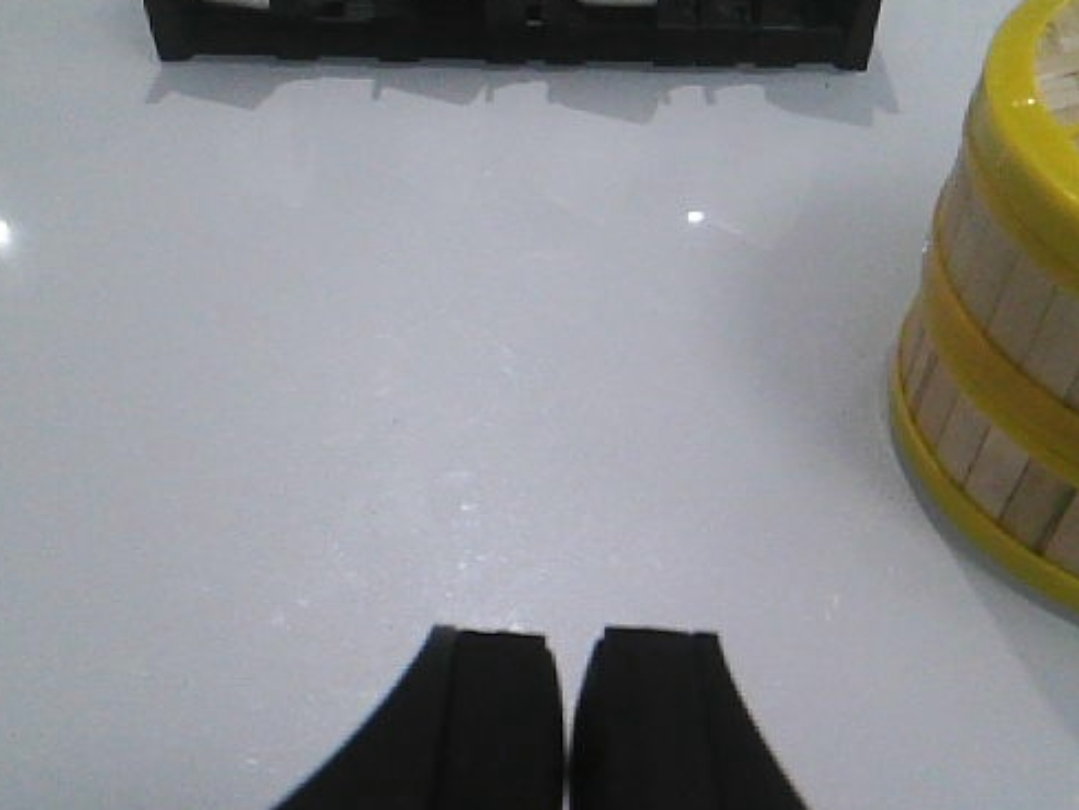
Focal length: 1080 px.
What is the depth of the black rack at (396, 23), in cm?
59.6
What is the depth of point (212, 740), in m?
0.34
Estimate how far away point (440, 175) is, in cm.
54.7
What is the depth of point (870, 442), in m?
0.43
